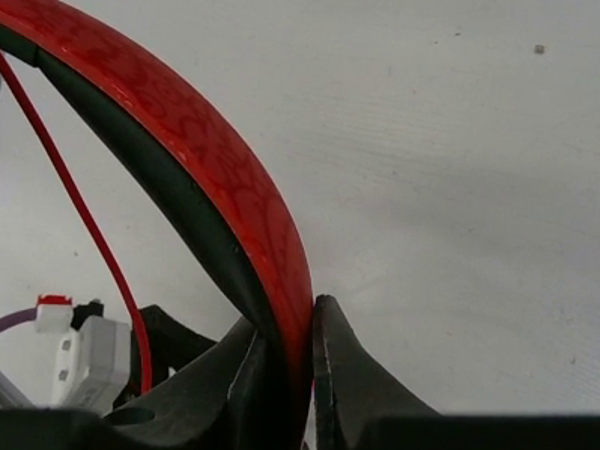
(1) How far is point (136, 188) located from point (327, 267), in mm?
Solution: My estimate is 254 millimetres.
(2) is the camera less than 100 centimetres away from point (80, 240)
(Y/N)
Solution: Y
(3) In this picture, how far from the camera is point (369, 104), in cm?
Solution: Approximately 41.9 centimetres.
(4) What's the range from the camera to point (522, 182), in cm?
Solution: The camera is 34.7 centimetres from point (522, 182).
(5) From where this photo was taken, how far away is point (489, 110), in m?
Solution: It's about 0.361 metres away.
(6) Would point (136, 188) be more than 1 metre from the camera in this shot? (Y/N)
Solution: N
